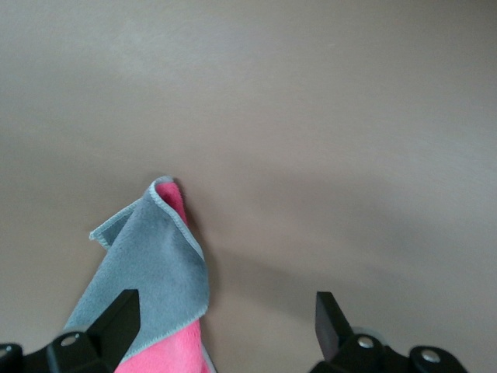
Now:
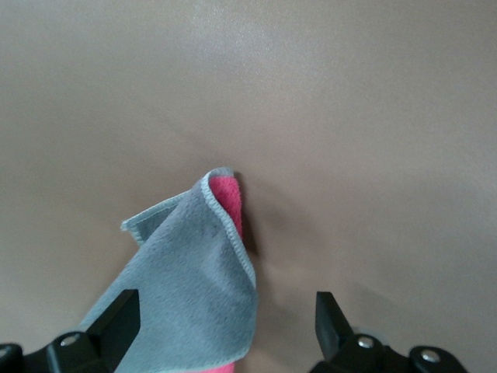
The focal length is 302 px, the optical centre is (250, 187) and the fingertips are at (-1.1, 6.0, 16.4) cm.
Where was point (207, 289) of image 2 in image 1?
[168, 269]
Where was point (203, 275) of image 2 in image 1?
[163, 259]
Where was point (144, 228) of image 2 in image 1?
[109, 235]
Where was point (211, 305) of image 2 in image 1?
[173, 280]
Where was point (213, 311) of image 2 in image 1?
[176, 284]
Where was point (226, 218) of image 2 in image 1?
[172, 212]
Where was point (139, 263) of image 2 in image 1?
[109, 262]
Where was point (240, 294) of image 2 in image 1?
[193, 266]
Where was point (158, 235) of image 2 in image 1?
[122, 236]
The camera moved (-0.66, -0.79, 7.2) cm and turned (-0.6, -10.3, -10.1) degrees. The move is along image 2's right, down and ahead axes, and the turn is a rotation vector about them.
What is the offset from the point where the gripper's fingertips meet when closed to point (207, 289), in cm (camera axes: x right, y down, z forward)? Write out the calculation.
Same point in image 1: (168, 269)
Lens distortion: small
Corrected for the turn = (168, 269) rotated by (0.6, 10.3, 10.1) degrees = (212, 252)
Shift in y = 252 − 289 = -37 px
Pixels from centre = 252 − 187 = 65 px
Depth = (focal length × move down − pixels from centre × move ahead) ÷ shift = (302 × (-0.79) − 65 × 7.2) ÷ (-37) = (-238.58 − 468) ÷ (-37) = -706.58 ÷ (-37) = 19.1 cm
Right of the camera = (x − centre x) × depth ÷ focal length = (207 − 250) × 19.1 ÷ 302 = -2.7 cm
Down from the camera = (y − centre y) × depth ÷ focal length = (289 − 187) × 19.1 ÷ 302 = 6.5 cm
From the fingertips = (right, down, depth) − fingertips = (-2.7, 6.5, 19.1) − (-1.1, 6.0, 16.4) = (-1.6, 0.5, 2.7) cm
Between the fingers? no
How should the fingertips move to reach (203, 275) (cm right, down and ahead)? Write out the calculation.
Same point in image 1: (163, 259)
Lens distortion: small
Corrected for the turn = (163, 259) rotated by (0.6, 10.3, 10.1) degrees = (209, 242)
Shift in y = 242 − 275 = -33 px
Pixels from centre = 242 − 187 = 55 px
Depth = (focal length × move down − pixels from centre × move ahead) ÷ shift = (302 × (-0.79) − 55 × 7.2) ÷ (-33) = (-238.58 − 396) ÷ (-33) = -634.58 ÷ (-33) = 19.2 cm
Right of the camera = (x − centre x) × depth ÷ focal length = (203 − 250) × 19.2 ÷ 302 = -3.0 cm
Down from the camera = (y − centre y) × depth ÷ focal length = (275 − 187) × 19.2 ÷ 302 = 5.6 cm
From the fingertips = (right, down, depth) − fingertips = (-3.0, 5.6, 19.2) − (-1.1, 6.0, 16.4) = (-1.9, -0.4, 2.8) cm
Between the fingers? no
